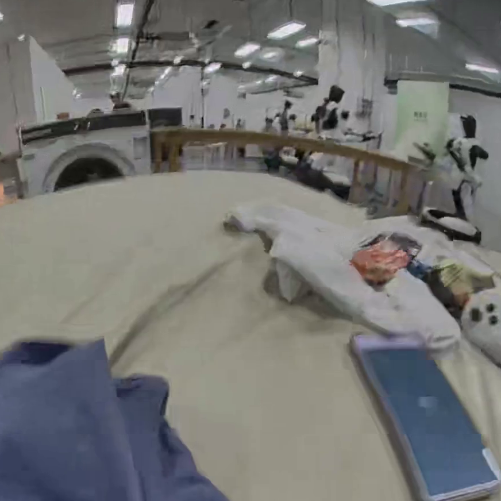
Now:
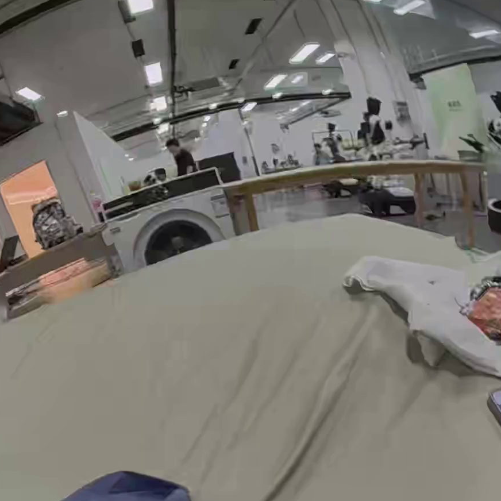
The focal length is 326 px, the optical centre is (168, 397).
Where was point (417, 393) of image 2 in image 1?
[262, 323]
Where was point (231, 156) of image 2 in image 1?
[178, 111]
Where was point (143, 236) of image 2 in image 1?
[57, 167]
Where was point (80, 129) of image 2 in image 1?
[31, 56]
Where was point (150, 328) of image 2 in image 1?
[16, 245]
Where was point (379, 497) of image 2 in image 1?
[180, 420]
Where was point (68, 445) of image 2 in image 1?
out of view
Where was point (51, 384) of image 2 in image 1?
out of view
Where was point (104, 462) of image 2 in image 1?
out of view
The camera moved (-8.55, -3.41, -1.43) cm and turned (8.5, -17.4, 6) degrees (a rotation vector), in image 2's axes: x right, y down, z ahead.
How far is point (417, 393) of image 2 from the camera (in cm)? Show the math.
In image 1: (262, 323)
Lens distortion: too large to triangulate
Depth by eye ≈ 25.2 cm
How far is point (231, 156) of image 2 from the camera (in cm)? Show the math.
In image 1: (178, 111)
Lens distortion: too large to triangulate
Depth by eye ≈ 629.0 cm
